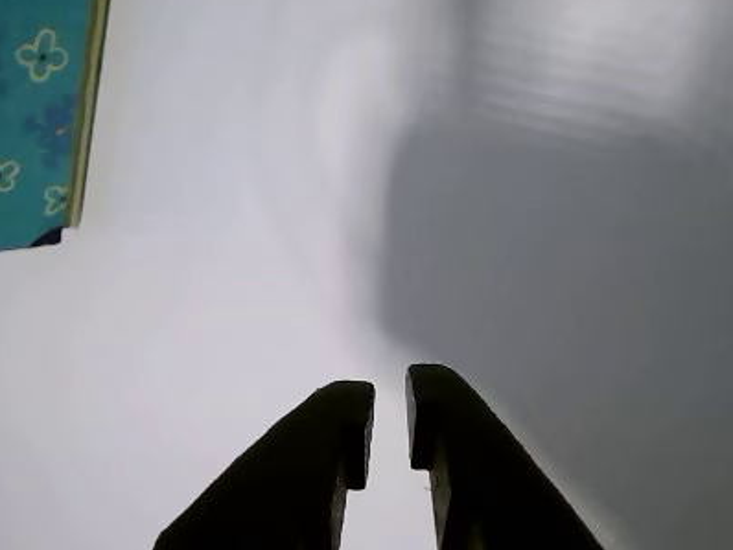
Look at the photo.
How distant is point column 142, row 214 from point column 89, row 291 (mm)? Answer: Estimated: 35 millimeters.
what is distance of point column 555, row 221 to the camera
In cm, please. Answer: 14.8 centimeters.
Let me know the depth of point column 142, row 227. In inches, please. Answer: Looks like 8.9 inches.
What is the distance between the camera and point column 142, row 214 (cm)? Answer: Approximately 22.6 centimeters.
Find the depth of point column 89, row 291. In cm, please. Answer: Roughly 24.9 centimeters.
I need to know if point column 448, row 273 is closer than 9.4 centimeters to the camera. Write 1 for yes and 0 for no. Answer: 0
